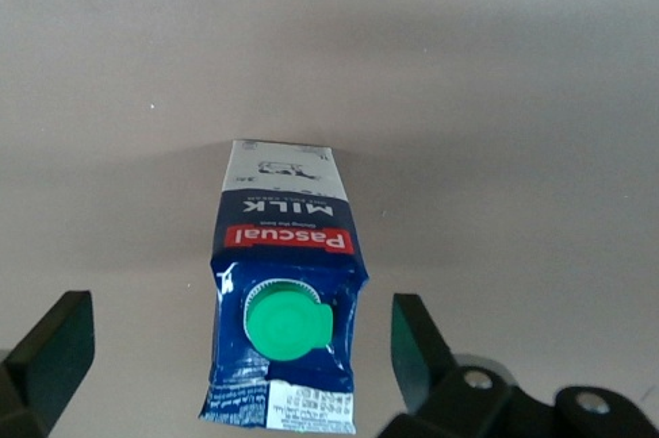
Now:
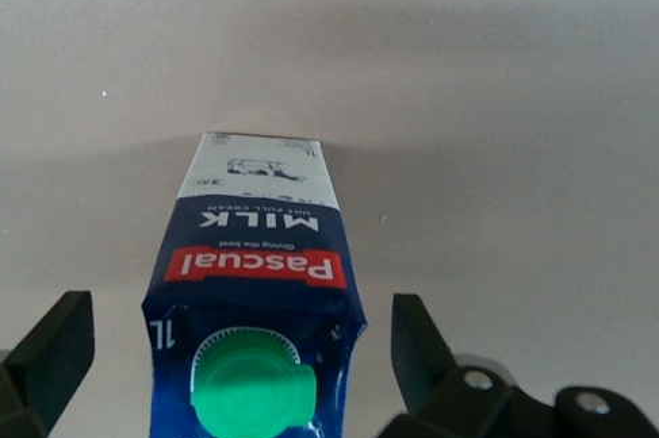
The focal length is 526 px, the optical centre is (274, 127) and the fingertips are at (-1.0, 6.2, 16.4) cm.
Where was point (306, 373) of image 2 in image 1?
[325, 310]
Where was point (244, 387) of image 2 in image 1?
[282, 320]
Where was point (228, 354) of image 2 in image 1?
[270, 297]
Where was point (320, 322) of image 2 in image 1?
[335, 277]
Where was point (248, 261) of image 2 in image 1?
[282, 235]
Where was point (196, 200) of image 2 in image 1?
[238, 193]
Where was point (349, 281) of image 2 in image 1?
[356, 250]
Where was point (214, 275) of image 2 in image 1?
[259, 243]
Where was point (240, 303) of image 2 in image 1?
[278, 263]
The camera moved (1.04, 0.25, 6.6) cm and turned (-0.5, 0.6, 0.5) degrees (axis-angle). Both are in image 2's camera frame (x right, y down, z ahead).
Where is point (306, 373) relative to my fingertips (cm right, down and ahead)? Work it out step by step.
In image 1: (325, 310)
Lens distortion: small
Without the rotation = (325, 310) rotated by (0.5, -0.6, -0.5) degrees = (321, 304)
Shift in y = 304 - 373 = -69 px
Pixels from centre = 304 - 127 = 177 px
Depth = (focal length * move down - pixels from centre * move ahead) / shift = (526 * 0.25 - 177 * 6.6) / (-69) = (131.5 - 1168.2) / (-69) = -1036.7 / (-69) = 15.0 cm
Right of the camera = (x - centre x) * depth / focal length = (306 - 274) * 15.0 / 526 = 0.9 cm
Down from the camera = (y - centre y) * depth / focal length = (373 - 127) * 15.0 / 526 = 7.0 cm
Offset = (right, down, depth) - fingertips = (0.9, 7.0, 15.0) - (-1.0, 6.2, 16.4) = (1.9, 0.8, -1.4) cm
Between the fingers? yes
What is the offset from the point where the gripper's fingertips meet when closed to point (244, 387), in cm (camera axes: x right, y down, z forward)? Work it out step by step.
In image 1: (282, 320)
Lens distortion: small
Without the rotation = (282, 320) rotated by (0.5, -0.6, -0.5) degrees = (278, 315)
Shift in y = 315 - 387 = -72 px
Pixels from centre = 315 - 127 = 188 px
Depth = (focal length * move down - pixels from centre * move ahead) / shift = (526 * 0.25 - 188 * 6.6) / (-72) = (131.5 - 1240.8) / (-72) = -1109.3 / (-72) = 15.4 cm
Right of the camera = (x - centre x) * depth / focal length = (244 - 274) * 15.4 / 526 = -0.9 cm
Down from the camera = (y - centre y) * depth / focal length = (387 - 127) * 15.4 / 526 = 7.6 cm
Offset = (right, down, depth) - fingertips = (-0.9, 7.6, 15.4) - (-1.0, 6.2, 16.4) = (0.1, 1.4, -1.0) cm
Between the fingers? maybe
